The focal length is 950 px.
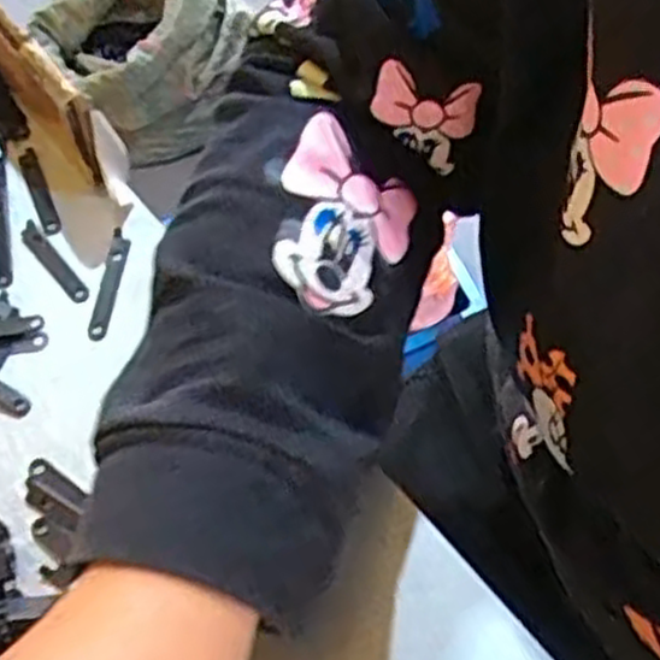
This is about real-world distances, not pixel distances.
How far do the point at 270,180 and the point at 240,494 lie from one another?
0.11m

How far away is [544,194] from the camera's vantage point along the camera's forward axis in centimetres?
31.2

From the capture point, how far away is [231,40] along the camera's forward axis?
134.2 centimetres

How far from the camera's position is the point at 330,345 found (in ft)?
1.03

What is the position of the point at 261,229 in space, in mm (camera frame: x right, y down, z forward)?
(-23, -34, 317)

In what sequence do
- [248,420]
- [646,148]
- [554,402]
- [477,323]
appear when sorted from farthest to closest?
1. [477,323]
2. [554,402]
3. [248,420]
4. [646,148]

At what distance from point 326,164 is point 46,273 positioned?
16.6 centimetres

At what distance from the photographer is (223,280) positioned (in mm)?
306

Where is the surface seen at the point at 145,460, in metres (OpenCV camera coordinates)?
(-0.055, 0.039, 0.286)

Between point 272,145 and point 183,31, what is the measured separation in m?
1.05

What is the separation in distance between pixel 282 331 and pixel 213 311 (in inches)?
0.90

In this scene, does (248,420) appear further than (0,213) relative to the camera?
No

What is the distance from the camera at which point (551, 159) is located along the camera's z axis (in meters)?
0.30

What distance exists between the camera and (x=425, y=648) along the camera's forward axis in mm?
333

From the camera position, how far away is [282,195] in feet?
1.04

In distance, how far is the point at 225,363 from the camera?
0.956 feet

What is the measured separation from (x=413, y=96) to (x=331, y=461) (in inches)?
4.85

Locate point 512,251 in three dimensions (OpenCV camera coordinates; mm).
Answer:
(67, -29, 348)

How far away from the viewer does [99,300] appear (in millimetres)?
414

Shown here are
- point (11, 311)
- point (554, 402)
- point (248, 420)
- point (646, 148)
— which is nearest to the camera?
point (646, 148)

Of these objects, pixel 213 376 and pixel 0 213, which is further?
pixel 0 213

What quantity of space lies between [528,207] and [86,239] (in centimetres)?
21.0

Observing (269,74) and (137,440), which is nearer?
(137,440)
